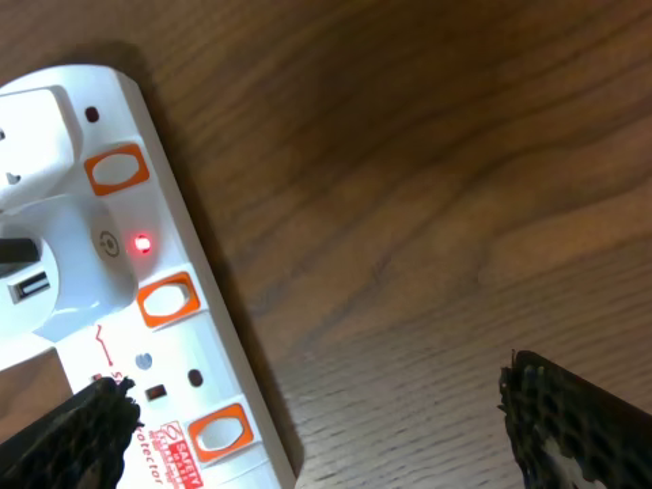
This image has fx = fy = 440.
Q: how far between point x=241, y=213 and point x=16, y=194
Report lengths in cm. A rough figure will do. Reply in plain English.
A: Measured in 3D, the distance from point x=241, y=213 to point x=16, y=194 is 9 cm.
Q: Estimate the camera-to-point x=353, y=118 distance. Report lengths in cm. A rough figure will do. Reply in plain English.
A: The distance between the lens and point x=353, y=118 is 18 cm.
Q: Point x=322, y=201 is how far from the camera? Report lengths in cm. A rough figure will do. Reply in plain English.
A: In this image, the depth of point x=322, y=201 is roughly 18 cm.
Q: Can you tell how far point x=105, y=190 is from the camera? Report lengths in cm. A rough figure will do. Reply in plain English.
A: The estimated depth of point x=105, y=190 from the camera is 17 cm.
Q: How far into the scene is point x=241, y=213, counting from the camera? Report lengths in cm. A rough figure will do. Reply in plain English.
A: From the lens, point x=241, y=213 is about 18 cm away.
